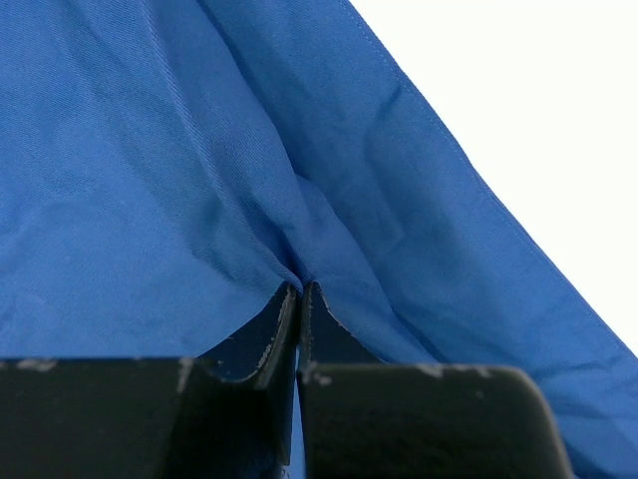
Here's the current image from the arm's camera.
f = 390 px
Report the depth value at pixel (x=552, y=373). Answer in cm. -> About 21.1 centimeters.
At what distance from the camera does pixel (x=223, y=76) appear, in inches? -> About 5.9 inches.
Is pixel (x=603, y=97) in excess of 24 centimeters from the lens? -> No.
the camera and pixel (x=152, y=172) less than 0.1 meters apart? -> No.
